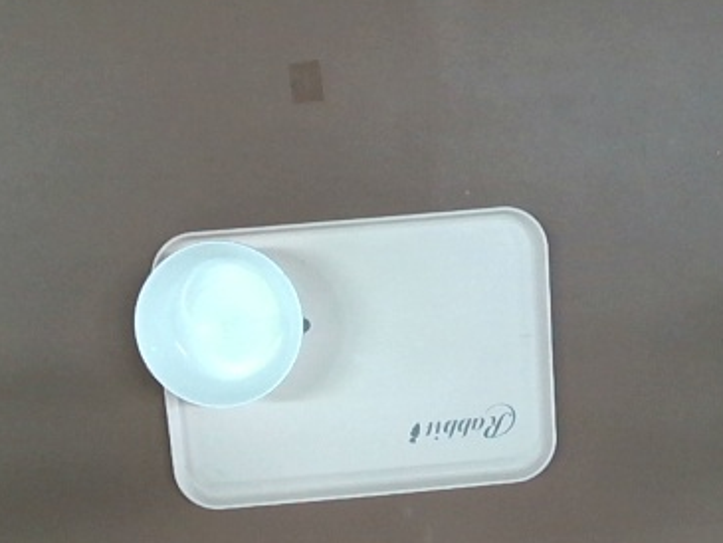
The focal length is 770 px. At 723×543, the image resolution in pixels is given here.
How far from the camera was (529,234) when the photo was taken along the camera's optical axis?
0.61 metres

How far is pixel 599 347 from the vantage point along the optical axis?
619 mm

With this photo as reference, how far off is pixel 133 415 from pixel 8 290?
0.447 feet

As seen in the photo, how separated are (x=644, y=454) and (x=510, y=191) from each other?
0.799 feet

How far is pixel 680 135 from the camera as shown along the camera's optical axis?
61.3 cm

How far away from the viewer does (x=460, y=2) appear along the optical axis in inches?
23.44

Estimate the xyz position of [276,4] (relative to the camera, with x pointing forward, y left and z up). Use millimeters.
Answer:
(586, 64, 198)

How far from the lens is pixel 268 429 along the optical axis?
23.78 inches

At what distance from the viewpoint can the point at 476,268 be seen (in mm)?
607

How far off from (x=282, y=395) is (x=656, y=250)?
318 mm

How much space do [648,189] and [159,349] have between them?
15.58 inches

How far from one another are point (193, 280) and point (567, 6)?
35.0 cm

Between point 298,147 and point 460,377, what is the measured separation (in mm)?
220

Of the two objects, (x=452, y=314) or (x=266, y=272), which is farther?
(x=452, y=314)

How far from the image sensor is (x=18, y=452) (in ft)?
1.94

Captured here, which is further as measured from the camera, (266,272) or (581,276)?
(581,276)

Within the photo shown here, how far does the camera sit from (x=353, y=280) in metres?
0.60

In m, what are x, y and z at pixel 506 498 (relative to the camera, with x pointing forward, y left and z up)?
(0.621, -0.118, -0.186)

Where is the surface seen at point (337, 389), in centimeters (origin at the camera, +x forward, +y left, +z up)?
(60.6, 1.9, -9.4)

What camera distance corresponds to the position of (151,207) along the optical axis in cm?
58.8
